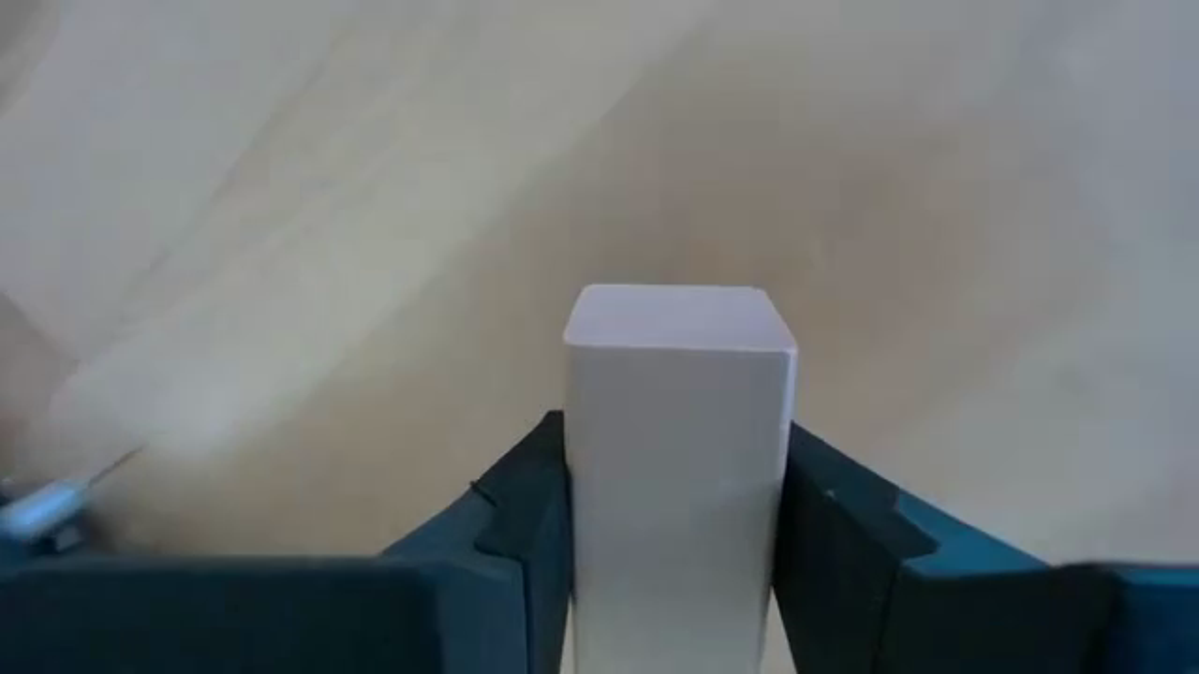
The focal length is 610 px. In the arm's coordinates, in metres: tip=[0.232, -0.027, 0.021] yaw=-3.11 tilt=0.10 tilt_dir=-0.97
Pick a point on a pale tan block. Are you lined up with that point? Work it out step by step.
Pale tan block: at (679, 450)
Going straight down, the gripper lands at: (661, 449)
Offset right in the image ≈ 0.000 m
Offset up in the image ≈ 0.013 m
Image right, in the arm's axes = (cos(yaw), sin(yaw)) = (cos(-3.11), sin(-3.11)) = (-1.000, -0.032)
Image up, in the arm's axes = (-sin(yaw), cos(yaw)) = (0.032, -1.000)
Move = offset right * image right + offset up * image up = 0.000 * (-1.000, -0.032) + 0.013 * (0.032, -1.000) = (0.000, -0.013) m
Target = tip + move = (0.232, -0.027) + (0.000, -0.013) = (0.232, -0.040) m
Length of the move = sqrt(0.000^2 + (-0.013)^2) = 0.013 m
Lined up (within 0.02 m)? 0.013 < 0.02, so yes
